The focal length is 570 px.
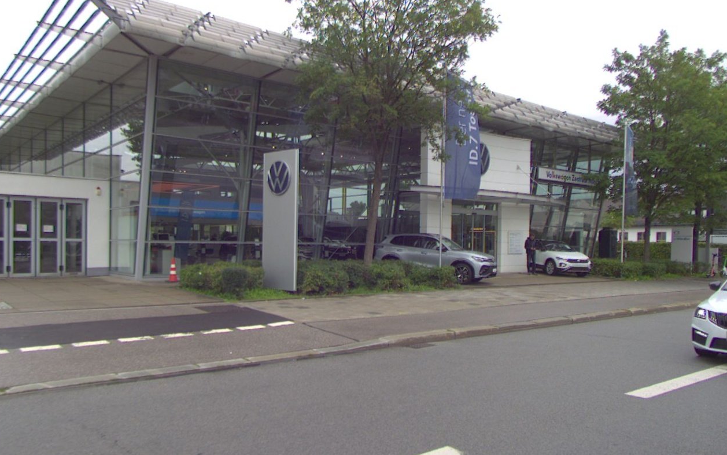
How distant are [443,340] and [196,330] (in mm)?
4245

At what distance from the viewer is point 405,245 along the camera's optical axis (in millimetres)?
21463

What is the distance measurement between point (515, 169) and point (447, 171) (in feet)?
30.1

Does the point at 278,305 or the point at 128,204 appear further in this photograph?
the point at 128,204

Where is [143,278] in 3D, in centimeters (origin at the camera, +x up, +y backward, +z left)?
(-157, -1778, 704)

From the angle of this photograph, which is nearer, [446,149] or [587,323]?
[587,323]

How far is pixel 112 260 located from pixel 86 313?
10170mm

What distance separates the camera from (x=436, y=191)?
22922 millimetres

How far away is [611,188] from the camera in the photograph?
3011 cm

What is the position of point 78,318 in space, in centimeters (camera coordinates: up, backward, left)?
(-157, -978, 509)

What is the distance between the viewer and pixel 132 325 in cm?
959

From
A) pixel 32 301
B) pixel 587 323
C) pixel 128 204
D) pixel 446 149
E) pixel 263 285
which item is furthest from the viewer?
pixel 128 204

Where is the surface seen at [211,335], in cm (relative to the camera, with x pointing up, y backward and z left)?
(-173, -931, 253)

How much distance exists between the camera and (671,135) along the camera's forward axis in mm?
28849

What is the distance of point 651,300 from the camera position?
17.8m

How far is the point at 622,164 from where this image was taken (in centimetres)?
3066

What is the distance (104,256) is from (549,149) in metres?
26.5

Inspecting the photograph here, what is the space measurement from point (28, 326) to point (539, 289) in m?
15.2

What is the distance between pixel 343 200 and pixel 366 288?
38066 millimetres

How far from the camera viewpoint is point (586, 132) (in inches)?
1220

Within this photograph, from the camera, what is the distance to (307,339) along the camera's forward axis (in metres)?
9.29

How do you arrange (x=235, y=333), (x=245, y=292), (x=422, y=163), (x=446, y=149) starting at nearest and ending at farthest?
(x=235, y=333)
(x=245, y=292)
(x=446, y=149)
(x=422, y=163)

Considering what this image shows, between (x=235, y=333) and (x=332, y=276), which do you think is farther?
(x=332, y=276)
